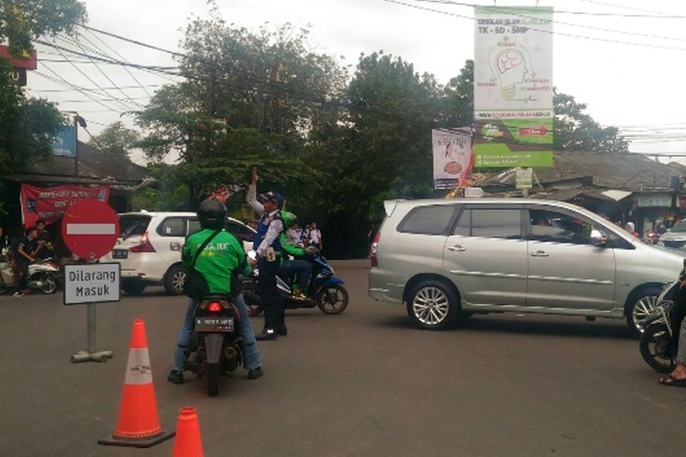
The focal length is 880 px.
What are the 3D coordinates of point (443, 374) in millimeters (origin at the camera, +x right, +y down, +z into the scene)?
(1010, 1461, 8778)

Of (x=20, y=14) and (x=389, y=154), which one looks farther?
(x=389, y=154)

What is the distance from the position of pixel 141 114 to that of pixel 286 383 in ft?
66.8

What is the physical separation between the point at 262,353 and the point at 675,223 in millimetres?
28594

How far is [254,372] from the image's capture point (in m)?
8.41

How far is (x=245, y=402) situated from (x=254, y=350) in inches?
36.4

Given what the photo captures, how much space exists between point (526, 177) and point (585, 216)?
16.4 m

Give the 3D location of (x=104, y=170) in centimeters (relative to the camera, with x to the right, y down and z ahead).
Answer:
(-929, -225, 3419)

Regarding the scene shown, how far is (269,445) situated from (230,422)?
2.47ft

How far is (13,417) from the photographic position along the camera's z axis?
7.01 metres

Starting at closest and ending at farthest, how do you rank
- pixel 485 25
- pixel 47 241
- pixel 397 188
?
pixel 47 241, pixel 485 25, pixel 397 188

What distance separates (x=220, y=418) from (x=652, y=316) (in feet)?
15.2

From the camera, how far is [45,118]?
76.7 feet

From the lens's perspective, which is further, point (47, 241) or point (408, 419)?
point (47, 241)

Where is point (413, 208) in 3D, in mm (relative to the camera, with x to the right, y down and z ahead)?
(1008, -280, 12578)

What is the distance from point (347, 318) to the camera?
44.5ft

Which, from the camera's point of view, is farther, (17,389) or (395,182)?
(395,182)

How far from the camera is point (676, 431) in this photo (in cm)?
666

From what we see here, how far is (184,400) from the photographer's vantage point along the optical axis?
7.56 m

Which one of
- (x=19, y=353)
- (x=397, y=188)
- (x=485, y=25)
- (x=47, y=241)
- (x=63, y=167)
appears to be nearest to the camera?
(x=19, y=353)

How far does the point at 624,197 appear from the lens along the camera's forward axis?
35455 millimetres

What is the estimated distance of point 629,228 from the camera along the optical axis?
99.1 feet

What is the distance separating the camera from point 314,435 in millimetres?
6393
